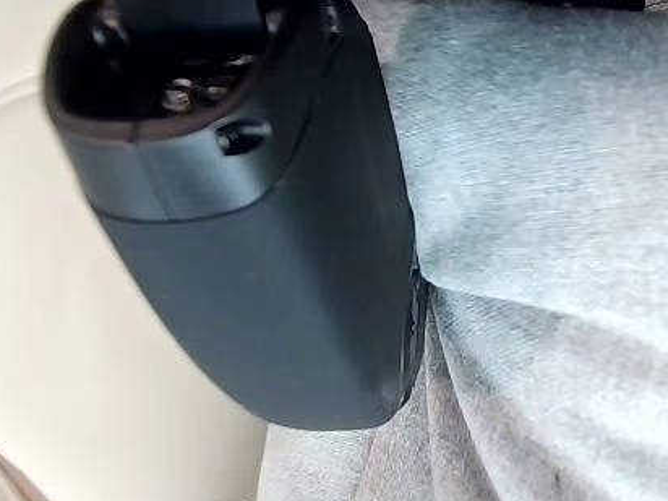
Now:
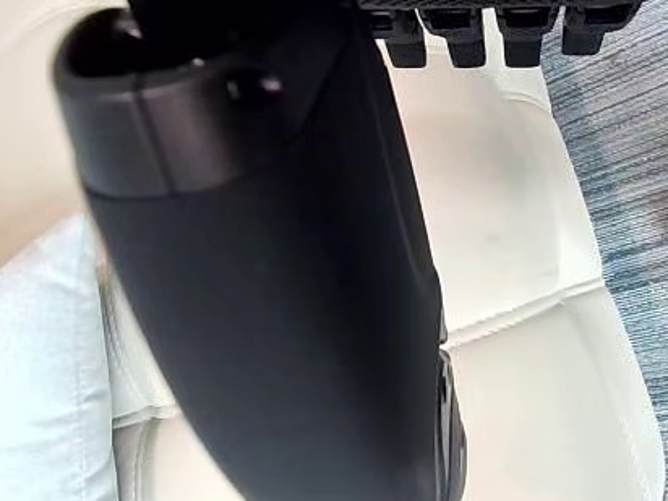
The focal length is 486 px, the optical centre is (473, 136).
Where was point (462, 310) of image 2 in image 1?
hidden
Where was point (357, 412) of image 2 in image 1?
on the gripper
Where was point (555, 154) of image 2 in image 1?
out of view
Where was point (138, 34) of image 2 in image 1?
on the gripper
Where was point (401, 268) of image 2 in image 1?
on the gripper
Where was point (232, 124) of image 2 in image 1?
on the gripper
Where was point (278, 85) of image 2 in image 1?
on the gripper
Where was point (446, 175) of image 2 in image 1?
out of view
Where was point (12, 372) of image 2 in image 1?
out of view
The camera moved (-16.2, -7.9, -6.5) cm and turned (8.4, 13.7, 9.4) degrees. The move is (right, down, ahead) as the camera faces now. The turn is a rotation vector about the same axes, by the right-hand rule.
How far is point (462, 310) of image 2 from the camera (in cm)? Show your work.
Same point in image 1: hidden, so can't triangulate
Depth: about 27.3 cm
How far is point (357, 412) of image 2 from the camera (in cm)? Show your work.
Same point in image 1: it moves with the camera, so can't triangulate
Depth: about 6.0 cm
